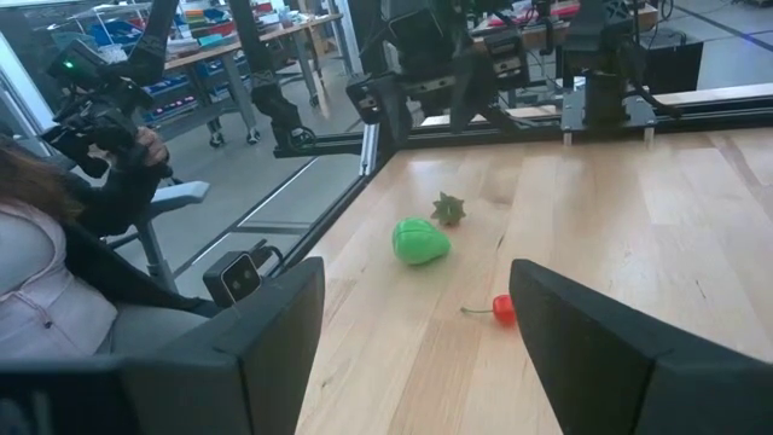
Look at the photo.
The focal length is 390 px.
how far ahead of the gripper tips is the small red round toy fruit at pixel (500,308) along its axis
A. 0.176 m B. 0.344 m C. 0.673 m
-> A
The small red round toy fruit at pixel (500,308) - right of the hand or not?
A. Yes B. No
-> A
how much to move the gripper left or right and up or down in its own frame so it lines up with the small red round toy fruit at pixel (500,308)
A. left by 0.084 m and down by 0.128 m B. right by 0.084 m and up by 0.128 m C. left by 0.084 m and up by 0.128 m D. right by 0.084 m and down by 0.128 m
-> D
